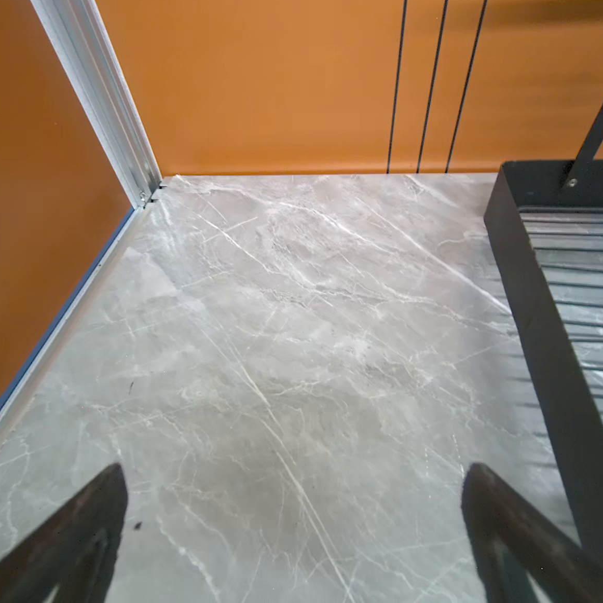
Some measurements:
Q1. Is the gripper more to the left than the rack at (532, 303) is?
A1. yep

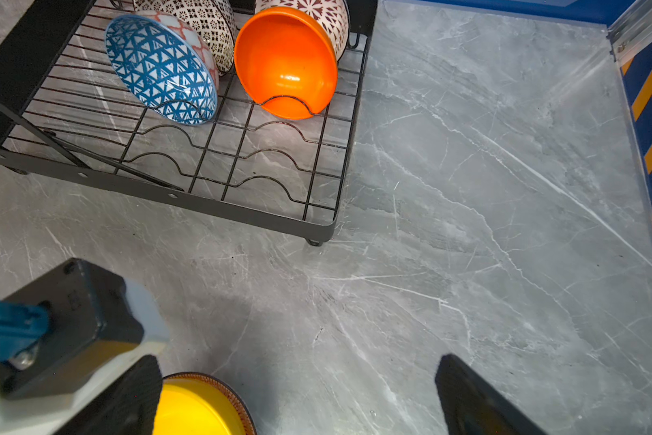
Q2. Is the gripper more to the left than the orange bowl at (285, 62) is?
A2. nope

